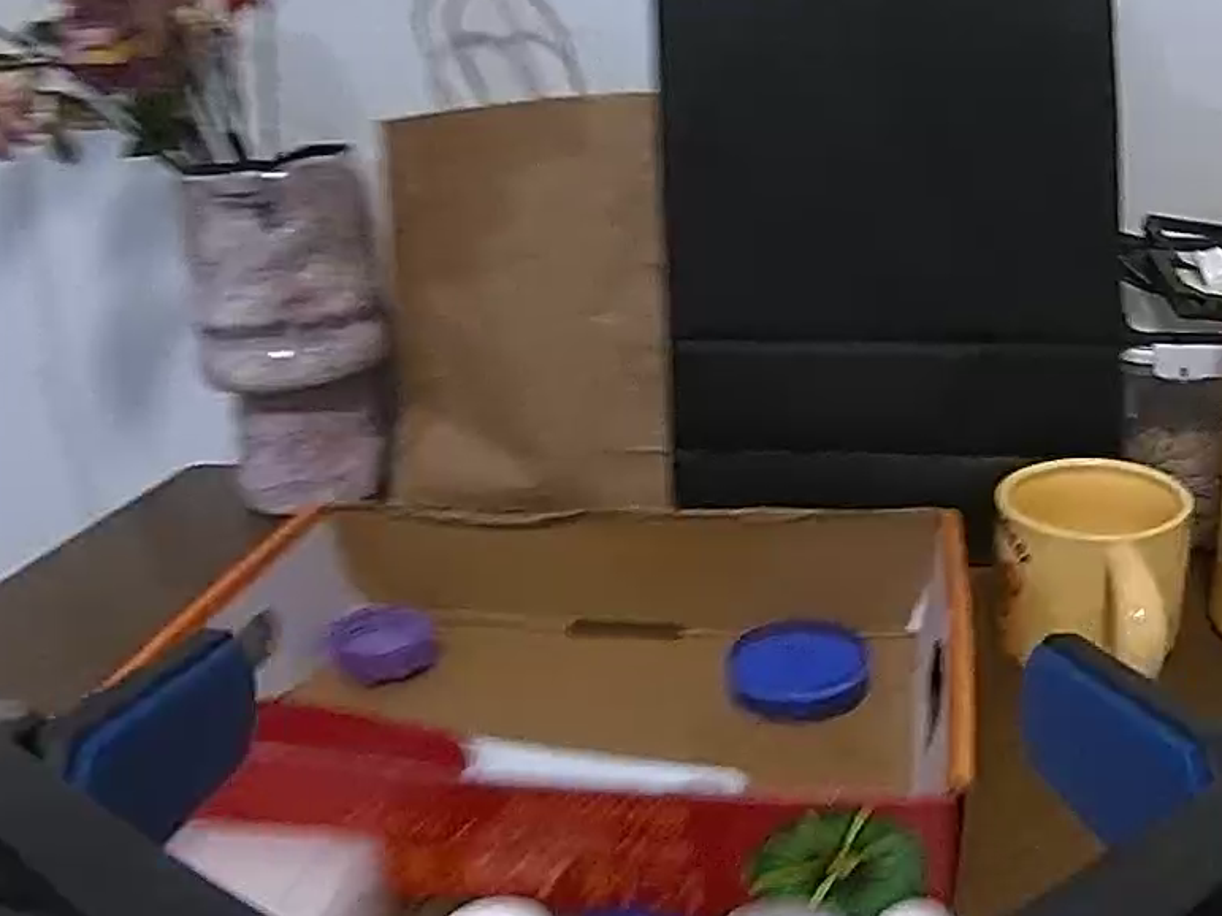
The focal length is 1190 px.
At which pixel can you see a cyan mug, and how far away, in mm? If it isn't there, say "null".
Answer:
null
Point to a yellow mug. If it isn't there, say "null".
Answer:
(1091, 552)
Locate an open red cardboard box with one point. If it isn't there, say "null".
Answer:
(577, 837)
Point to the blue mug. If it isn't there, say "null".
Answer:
null
